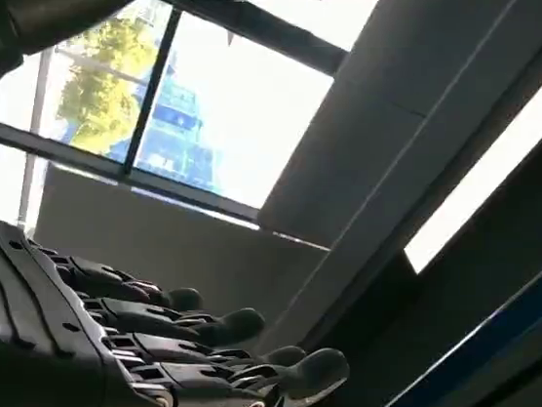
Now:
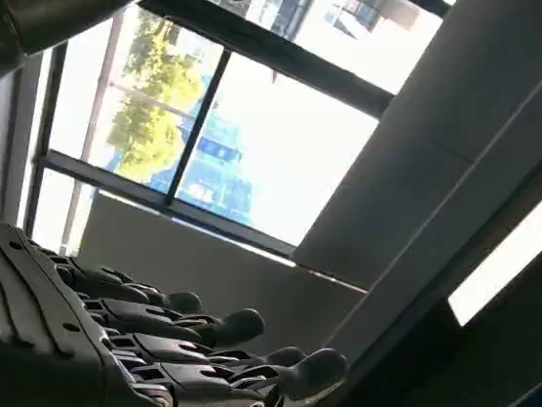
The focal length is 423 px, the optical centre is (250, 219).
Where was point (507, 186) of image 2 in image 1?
[457, 141]
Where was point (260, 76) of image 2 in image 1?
[216, 38]
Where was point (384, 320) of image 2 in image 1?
[347, 276]
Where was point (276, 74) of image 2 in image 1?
[232, 35]
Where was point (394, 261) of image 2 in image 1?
[354, 218]
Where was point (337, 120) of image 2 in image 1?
[293, 81]
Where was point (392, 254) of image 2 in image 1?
[352, 212]
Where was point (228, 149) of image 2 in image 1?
[187, 117]
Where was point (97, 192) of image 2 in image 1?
[52, 165]
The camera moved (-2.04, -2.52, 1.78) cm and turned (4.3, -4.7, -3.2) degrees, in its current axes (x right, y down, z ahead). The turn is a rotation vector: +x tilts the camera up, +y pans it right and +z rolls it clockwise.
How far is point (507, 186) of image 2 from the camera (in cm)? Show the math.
In image 1: (457, 141)
Lens distortion: small
Without the rotation = (457, 141) rotated by (-4.3, 4.7, 3.2) degrees = (503, 184)
Shift in x = 503 - 507 = -4 px, too small to triangulate
Depth by eye ≈ 267.3 cm
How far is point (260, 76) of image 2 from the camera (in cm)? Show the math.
In image 1: (216, 38)
Lens distortion: small
Without the rotation = (216, 38) rotated by (-4.3, 4.7, 3.2) degrees = (260, 74)
Shift in y = 74 - 76 = -2 px, too small to triangulate
Depth by eye ≈ 267.5 cm
